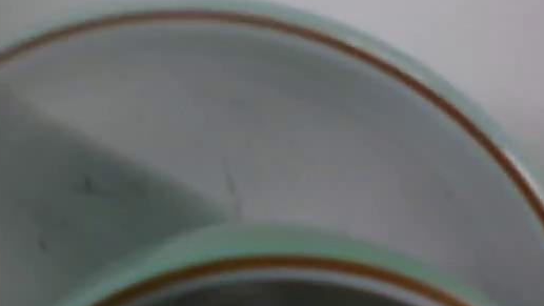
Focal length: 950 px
Quick one: depth of the point at (22, 16), in metres? Leave out the unit.
0.171
Please determine how far apart the point at (348, 238) and the point at (67, 189) are. Answer in metres. Leave out the unit.
0.051
What distance is the point at (43, 15) from the camera at, in metres? Leave out the unit.
0.172
What's the z-distance of the point at (67, 189) from the camera, in metres? Leave out the unit.
0.170
depth from camera for the point at (348, 238)
Answer in metres. Leave out the unit.
0.171
So is the point at (154, 247) further from the camera than 0.074 m, would you say?
yep
